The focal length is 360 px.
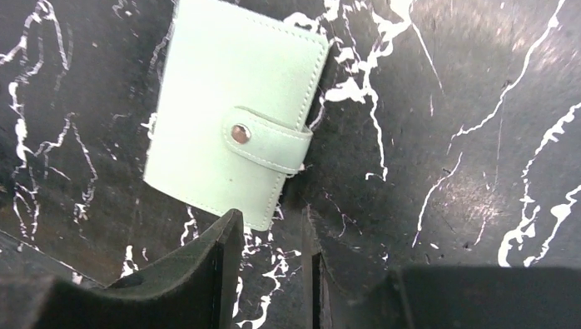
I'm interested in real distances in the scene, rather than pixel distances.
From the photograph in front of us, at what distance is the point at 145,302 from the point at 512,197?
17.1 cm

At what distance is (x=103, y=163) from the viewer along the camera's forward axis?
0.226 metres

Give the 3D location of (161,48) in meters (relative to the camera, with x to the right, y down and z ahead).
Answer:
(-0.069, -0.062, 0.194)

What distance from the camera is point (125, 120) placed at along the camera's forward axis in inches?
8.37

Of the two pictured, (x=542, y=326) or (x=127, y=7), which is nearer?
(x=542, y=326)

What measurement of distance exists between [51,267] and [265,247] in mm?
179

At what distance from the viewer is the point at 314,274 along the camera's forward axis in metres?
0.104

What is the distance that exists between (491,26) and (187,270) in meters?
0.152

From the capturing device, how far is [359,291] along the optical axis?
0.064 metres

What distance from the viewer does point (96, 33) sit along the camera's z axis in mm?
202

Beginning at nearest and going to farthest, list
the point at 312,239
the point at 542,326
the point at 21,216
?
the point at 542,326 < the point at 312,239 < the point at 21,216

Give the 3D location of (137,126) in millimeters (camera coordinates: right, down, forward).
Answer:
(-90, -22, 211)

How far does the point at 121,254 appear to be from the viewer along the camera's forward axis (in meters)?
0.243

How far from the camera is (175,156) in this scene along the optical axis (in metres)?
0.192

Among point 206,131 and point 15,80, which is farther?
point 15,80

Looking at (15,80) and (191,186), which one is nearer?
(191,186)

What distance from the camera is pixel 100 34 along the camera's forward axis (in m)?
0.202

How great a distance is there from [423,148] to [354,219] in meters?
0.051

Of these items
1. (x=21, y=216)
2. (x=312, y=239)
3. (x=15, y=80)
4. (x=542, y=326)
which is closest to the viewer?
(x=542, y=326)

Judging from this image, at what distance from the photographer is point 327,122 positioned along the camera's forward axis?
0.594ft

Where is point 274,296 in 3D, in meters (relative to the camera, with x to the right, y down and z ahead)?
(-0.010, 0.081, 0.219)

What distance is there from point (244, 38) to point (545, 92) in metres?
0.132

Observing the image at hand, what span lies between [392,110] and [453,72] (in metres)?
0.030
